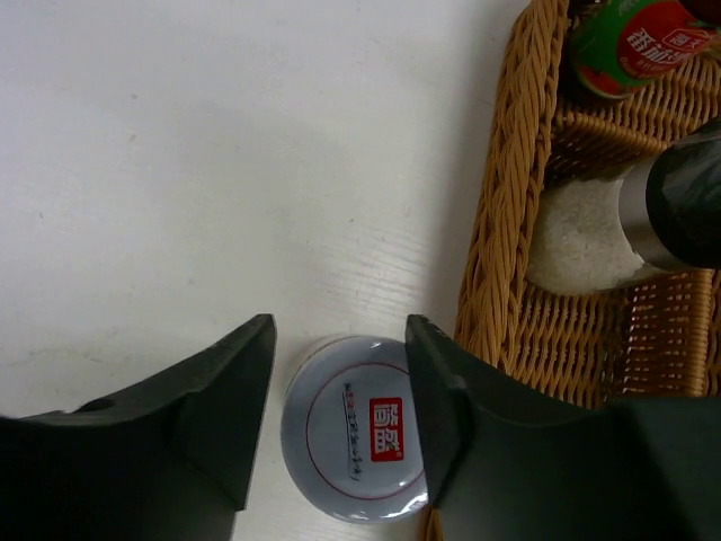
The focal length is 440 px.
[request] How far forward along the gripper's axis does the adjacent wicker tray located at 498,214 sit relative to the gripper's fingertips, in centimeters?
[reply] 7.9 cm.
[request] Does the adjacent wicker tray located at 498,214 lie left or right of the jaws?
[reply] Right.
[request] The spice jar located at 358,442, left or right of the fingertips, and how much, in centimeters?
[reply] 0.7 cm right.
